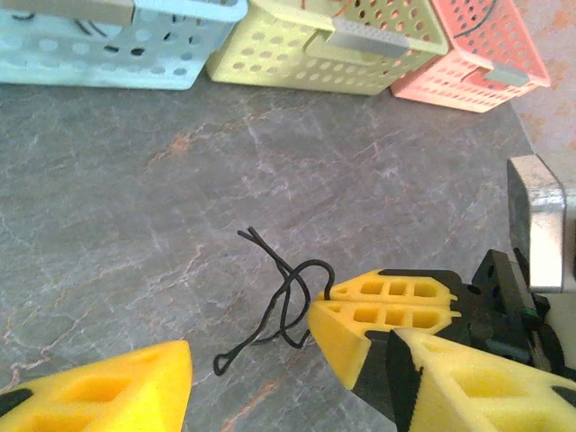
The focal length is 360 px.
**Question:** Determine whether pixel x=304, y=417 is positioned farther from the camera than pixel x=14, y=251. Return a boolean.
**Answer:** true

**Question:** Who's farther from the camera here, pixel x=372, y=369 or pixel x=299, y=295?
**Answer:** pixel x=299, y=295

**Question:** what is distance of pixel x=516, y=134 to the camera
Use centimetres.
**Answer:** 53.3

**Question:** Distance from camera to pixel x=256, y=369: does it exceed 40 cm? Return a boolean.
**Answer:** false

